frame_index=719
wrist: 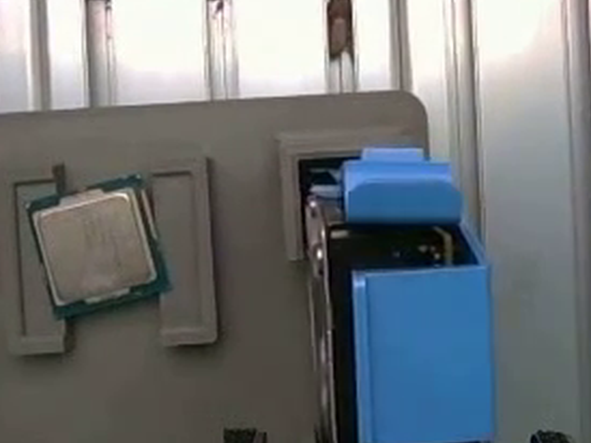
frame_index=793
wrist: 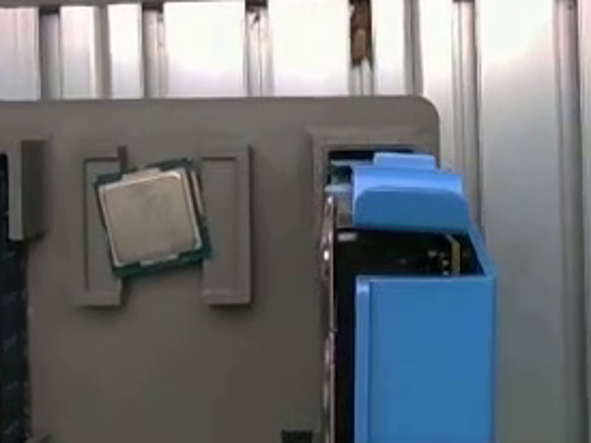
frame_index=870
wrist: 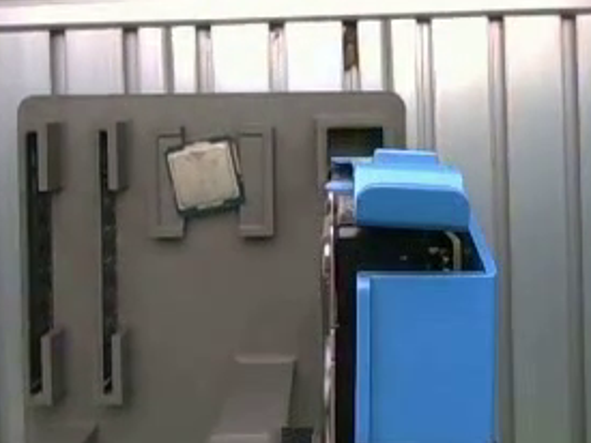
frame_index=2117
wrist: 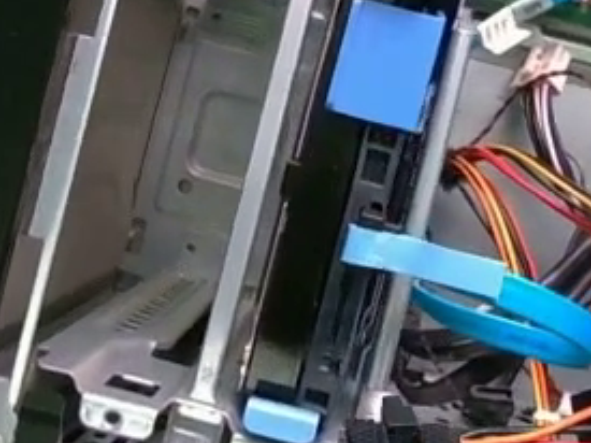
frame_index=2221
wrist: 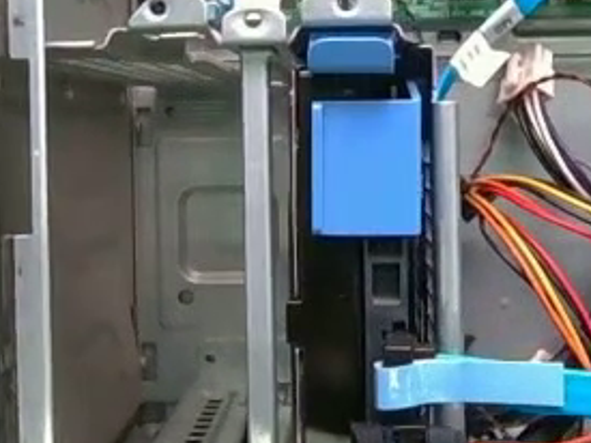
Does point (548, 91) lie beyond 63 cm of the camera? no
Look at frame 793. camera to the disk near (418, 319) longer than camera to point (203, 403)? no
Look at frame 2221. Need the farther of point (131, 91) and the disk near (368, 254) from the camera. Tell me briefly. It would be point (131, 91).
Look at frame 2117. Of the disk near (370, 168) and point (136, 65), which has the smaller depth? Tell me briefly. The disk near (370, 168) sits closer.
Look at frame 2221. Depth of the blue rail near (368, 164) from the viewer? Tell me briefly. Roughly 16.4 cm from the viewpoint.
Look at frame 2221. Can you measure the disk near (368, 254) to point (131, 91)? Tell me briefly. Around 17.6 cm.
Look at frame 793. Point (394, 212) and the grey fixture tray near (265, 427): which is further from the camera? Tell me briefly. The grey fixture tray near (265, 427) lies farther out.
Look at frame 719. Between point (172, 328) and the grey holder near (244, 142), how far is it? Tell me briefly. approx 6.2 cm
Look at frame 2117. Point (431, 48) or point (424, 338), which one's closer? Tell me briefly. Point (431, 48).
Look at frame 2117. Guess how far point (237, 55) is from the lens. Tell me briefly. The depth is 34.4 cm.
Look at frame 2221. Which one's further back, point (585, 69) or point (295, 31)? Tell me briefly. Point (585, 69) is the farther one.
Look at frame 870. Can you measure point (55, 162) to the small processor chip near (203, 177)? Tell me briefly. Somewhere around 7.7 cm.
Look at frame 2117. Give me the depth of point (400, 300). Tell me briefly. About 20.3 cm.
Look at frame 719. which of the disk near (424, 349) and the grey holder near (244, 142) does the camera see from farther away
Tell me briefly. The grey holder is the farther one.
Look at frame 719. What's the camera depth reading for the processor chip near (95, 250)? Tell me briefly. Around 26.8 cm.
